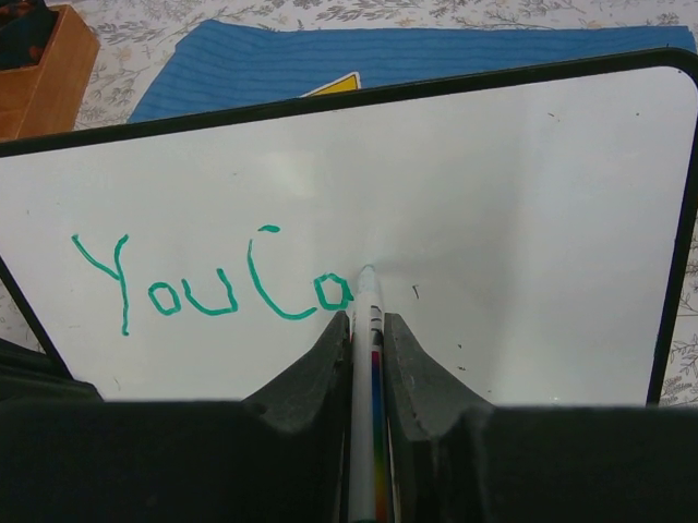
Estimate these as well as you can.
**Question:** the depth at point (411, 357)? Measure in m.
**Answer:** Around 0.103 m.

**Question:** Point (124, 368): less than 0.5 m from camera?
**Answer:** yes

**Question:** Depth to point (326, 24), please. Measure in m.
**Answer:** Looks like 0.482 m.

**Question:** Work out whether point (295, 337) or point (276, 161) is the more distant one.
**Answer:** Point (295, 337), it's more distant.

